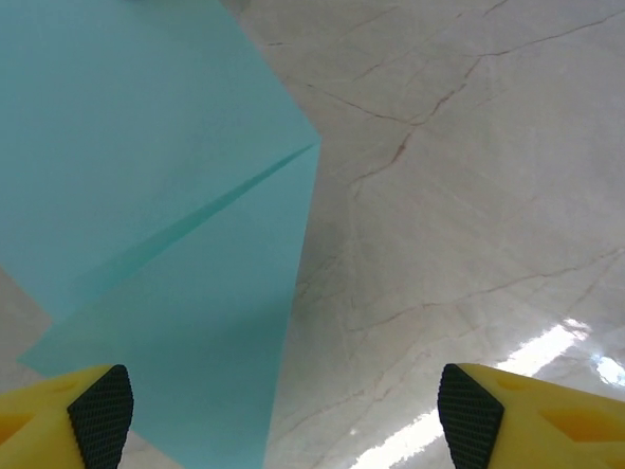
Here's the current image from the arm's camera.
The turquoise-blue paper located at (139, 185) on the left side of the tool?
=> Yep.
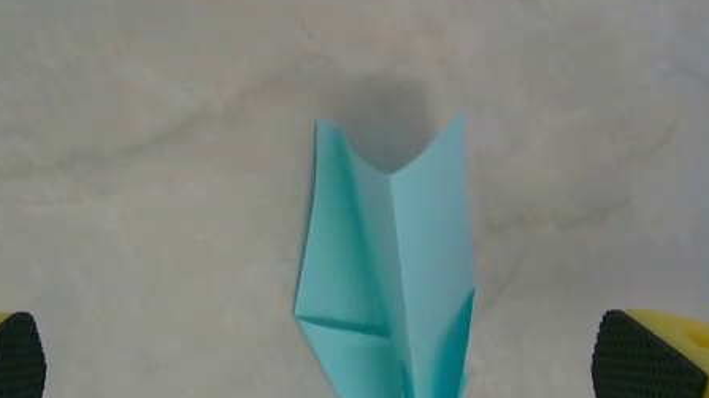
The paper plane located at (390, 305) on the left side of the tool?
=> Nope.
